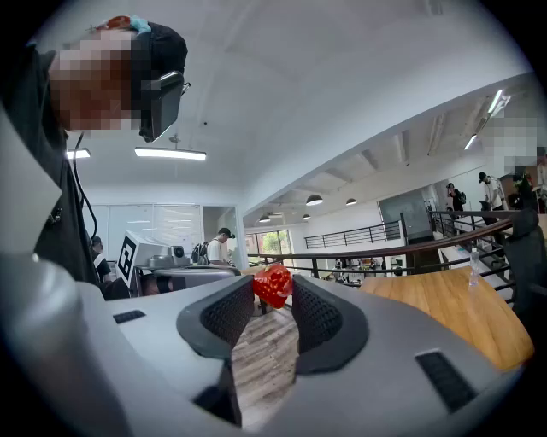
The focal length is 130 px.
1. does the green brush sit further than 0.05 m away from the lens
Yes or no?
I'd need a view that shows the green brush, and this one doesn't.
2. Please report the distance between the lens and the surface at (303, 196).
roughly 4.41 m
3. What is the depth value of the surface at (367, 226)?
roughly 3.78 m
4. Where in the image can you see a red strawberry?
(273, 284)
